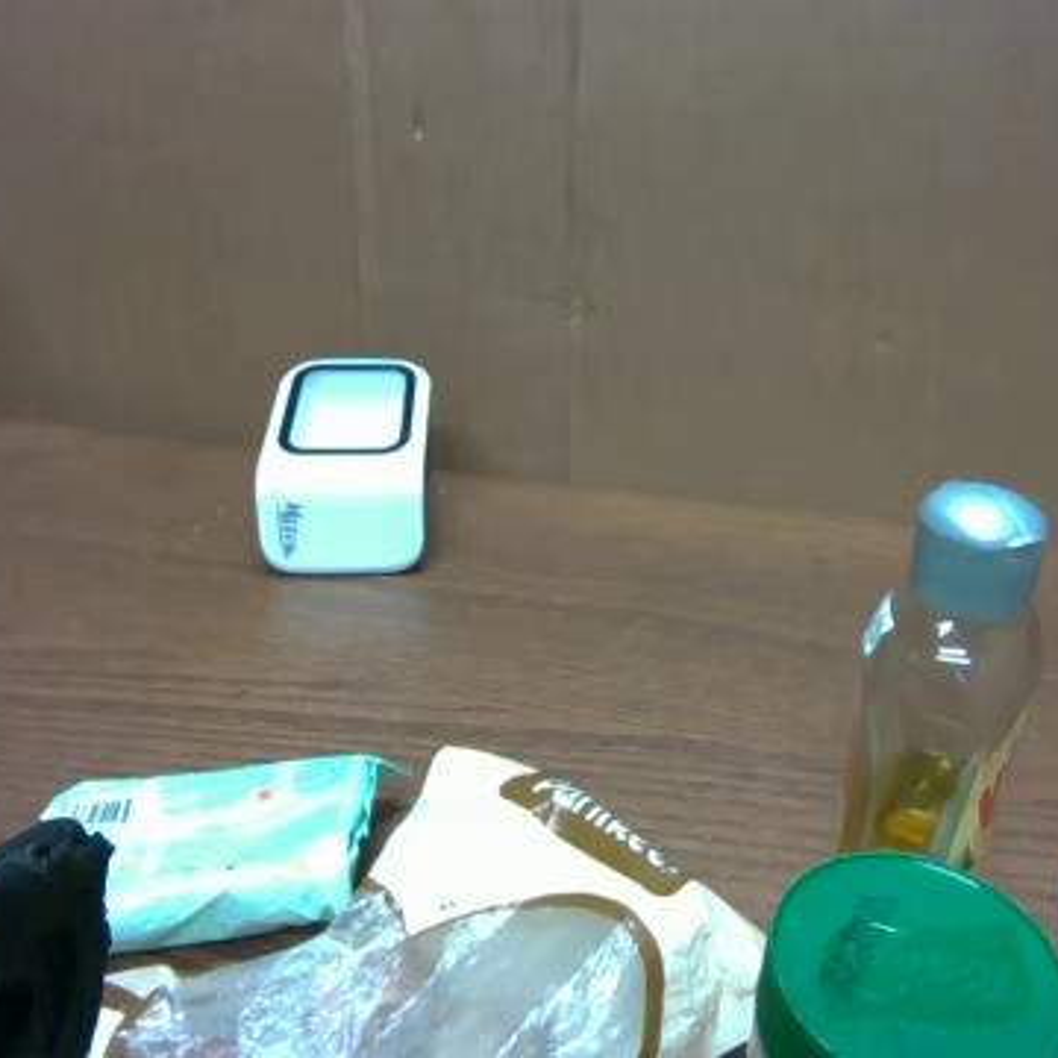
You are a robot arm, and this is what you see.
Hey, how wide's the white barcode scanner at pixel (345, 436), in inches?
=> Roughly 3.4 inches.
